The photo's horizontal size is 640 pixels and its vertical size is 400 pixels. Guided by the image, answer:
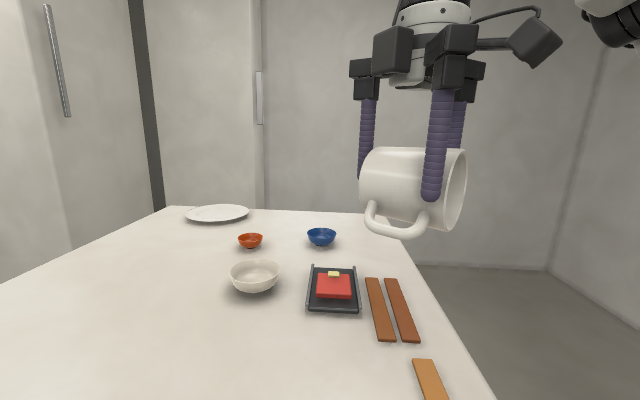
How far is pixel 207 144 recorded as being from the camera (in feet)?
7.36

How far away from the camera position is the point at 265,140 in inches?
98.77

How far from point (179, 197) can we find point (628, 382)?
10.459 ft

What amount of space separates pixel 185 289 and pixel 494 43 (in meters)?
0.72

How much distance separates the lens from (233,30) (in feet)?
6.64

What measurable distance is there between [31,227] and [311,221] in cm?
172.1

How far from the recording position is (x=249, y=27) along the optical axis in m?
2.02

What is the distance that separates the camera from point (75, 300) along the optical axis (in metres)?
0.60

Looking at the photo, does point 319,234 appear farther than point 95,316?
Yes

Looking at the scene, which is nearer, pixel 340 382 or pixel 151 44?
pixel 340 382

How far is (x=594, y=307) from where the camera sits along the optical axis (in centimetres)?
213.9

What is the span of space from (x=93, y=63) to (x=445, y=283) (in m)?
3.08

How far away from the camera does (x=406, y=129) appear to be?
7.969 feet

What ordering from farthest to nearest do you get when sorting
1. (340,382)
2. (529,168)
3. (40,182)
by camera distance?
(529,168), (40,182), (340,382)

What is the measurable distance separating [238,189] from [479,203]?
2202 mm

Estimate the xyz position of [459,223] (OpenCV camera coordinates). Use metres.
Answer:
(1.335, 0.225, 2.620)

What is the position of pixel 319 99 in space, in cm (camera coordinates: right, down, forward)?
(-0.4, -88.1, 240.0)

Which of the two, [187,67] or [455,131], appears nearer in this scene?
[455,131]

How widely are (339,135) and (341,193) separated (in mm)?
537

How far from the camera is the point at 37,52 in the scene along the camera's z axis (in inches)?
55.42

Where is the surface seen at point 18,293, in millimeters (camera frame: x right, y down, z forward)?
(-679, 211, 617)

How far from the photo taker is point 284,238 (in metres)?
0.97

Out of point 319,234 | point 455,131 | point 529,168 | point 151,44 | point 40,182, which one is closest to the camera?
point 455,131
